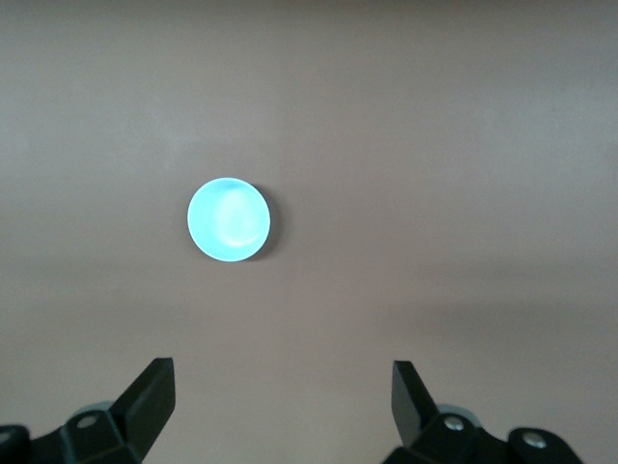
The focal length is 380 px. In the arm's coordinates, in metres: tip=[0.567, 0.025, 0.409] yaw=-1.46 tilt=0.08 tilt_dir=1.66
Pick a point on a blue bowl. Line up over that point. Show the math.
Blue bowl: pixel (228, 217)
Spot straight below the gripper: (322, 242)
Offset right in the image ≈ -0.144 m
Offset up in the image ≈ 0.039 m
Image right, in the arm's axes = (cos(yaw), sin(yaw)) = (cos(-1.46), sin(-1.46)) = (0.111, -0.994)
Image up, in the arm's axes = (-sin(yaw), cos(yaw)) = (0.994, 0.111)
Move = offset right × image right + offset up × image up = -0.144 × (0.111, -0.994) + 0.039 × (0.994, 0.111) = (0.023, 0.147) m
Goal = tip + move = (0.567, 0.025) + (0.023, 0.147) = (0.590, 0.172) m
Length of the move = √(0.023² + 0.147²) = 0.149 m
Lined up before the move (within 0.02 m)? 0.149 ≥ 0.02, so no
